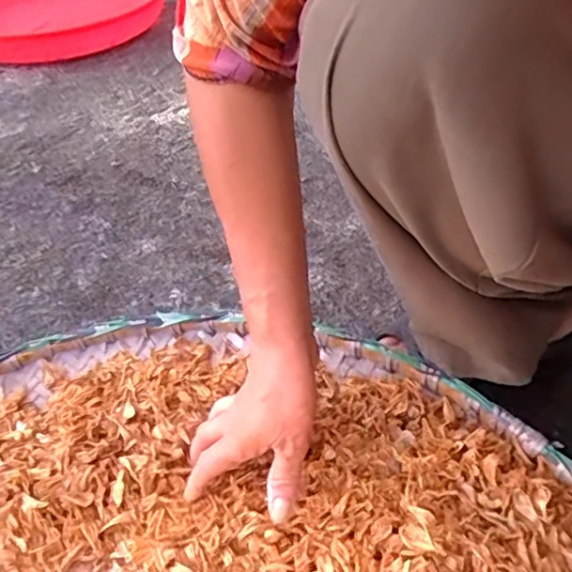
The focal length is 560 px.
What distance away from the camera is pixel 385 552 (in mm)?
375

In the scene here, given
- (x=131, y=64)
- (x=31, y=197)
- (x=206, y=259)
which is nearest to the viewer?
(x=206, y=259)

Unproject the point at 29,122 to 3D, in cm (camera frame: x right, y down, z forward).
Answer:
(-44.8, -28.6, 96.6)

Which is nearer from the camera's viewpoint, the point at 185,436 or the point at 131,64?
the point at 185,436

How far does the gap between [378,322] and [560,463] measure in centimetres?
23.0

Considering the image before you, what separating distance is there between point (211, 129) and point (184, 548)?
296 mm

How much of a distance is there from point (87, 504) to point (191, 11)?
37.1 cm

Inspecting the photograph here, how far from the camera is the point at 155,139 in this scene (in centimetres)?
89.3

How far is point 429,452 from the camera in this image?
17.32 inches

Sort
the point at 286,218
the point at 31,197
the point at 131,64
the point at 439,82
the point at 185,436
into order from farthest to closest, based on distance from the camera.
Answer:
the point at 131,64
the point at 31,197
the point at 185,436
the point at 286,218
the point at 439,82

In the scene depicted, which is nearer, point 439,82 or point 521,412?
point 439,82

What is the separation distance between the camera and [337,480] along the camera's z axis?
42.1 cm

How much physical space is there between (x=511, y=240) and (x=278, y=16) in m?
0.162

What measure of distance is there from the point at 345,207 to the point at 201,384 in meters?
0.345

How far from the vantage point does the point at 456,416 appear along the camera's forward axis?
482 mm

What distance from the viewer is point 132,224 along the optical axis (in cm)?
74.4

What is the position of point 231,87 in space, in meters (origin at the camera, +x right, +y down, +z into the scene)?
(-0.032, -0.117, 0.328)

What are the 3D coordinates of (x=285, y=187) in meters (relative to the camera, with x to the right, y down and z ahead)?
(-0.001, -0.064, 0.360)

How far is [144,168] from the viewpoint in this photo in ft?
2.731

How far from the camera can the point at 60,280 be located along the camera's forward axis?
0.676 metres

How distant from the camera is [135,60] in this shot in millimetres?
1106

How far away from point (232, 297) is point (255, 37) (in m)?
0.378

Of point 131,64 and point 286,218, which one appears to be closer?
point 286,218
